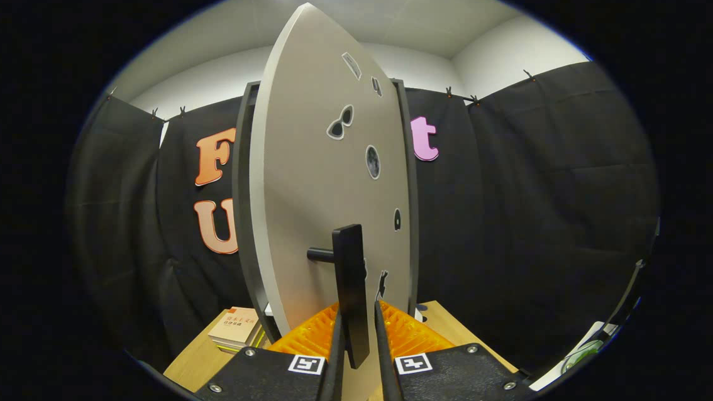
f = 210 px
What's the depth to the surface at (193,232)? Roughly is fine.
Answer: ~0.76 meters
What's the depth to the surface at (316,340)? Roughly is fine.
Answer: ~0.09 meters
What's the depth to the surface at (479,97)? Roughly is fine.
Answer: ~1.01 meters
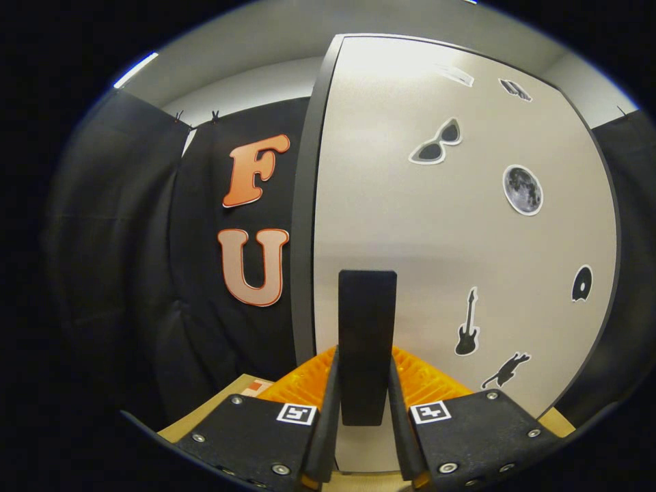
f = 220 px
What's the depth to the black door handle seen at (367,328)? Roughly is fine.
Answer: ~0.10 meters
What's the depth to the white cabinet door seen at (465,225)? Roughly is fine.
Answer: ~0.13 meters
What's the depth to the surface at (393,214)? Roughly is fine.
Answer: ~0.14 meters
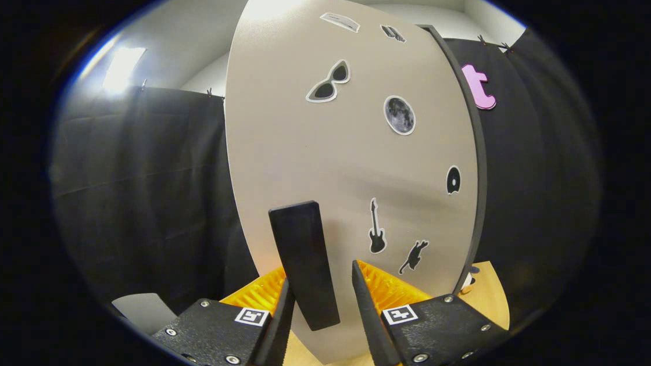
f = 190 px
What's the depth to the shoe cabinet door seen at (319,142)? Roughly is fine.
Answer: ~0.14 meters
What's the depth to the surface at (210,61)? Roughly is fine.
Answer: ~1.49 meters
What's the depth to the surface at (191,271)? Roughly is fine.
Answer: ~0.77 meters
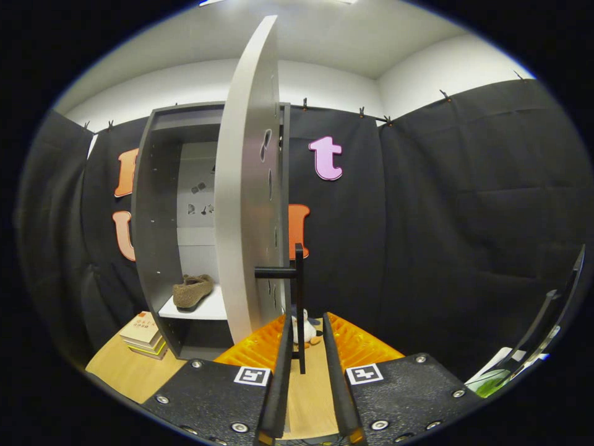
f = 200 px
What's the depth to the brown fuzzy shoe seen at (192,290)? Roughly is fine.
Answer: ~0.45 meters
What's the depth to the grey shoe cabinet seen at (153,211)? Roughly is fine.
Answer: ~0.46 meters
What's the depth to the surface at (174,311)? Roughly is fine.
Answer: ~0.41 meters
